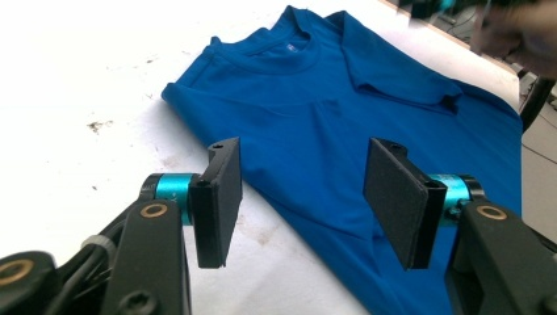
Let me know the depth of the spot at pixel x=439, y=260. Measure in cm. Answer in JSON.

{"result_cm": 17.3}

Let me know the depth of the spot at pixel x=267, y=229. Measure in cm. Answer in JSON.

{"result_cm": 15.7}

Let me know the depth of the spot at pixel x=540, y=176. Measure in cm. Answer in JSON.

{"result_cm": 144.7}

Let me know the depth of the spot at pixel x=78, y=171. Measure in cm. Answer in JSON.

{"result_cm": 14.8}

Let me know the depth of the spot at pixel x=501, y=131. Measure in cm. Answer in JSON.

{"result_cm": 30.0}

Let me know the depth of the spot at pixel x=536, y=183. Measure in cm. Answer in JSON.

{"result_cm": 140.2}

Along the viewing direction, how far away is the spot at pixel x=175, y=223 in cm? Answer in JSON.

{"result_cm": 6.4}

